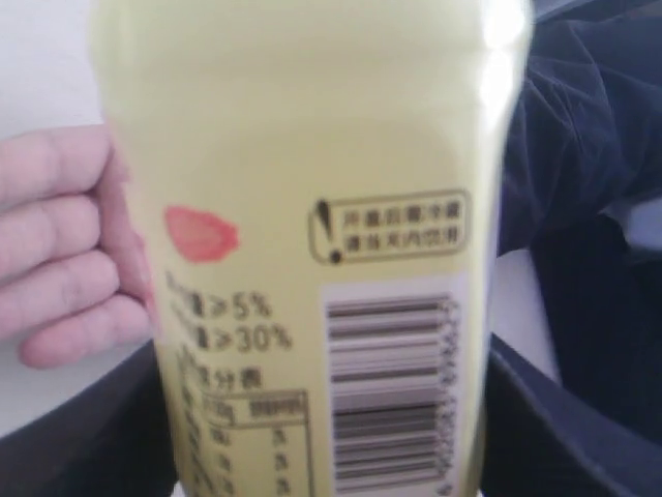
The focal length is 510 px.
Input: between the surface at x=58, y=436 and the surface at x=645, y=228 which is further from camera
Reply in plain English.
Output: Probably the surface at x=645, y=228.
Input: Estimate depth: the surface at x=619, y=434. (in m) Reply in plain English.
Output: About 0.070 m from the camera.
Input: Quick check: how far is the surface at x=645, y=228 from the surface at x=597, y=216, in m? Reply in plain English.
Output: Looks like 0.043 m.
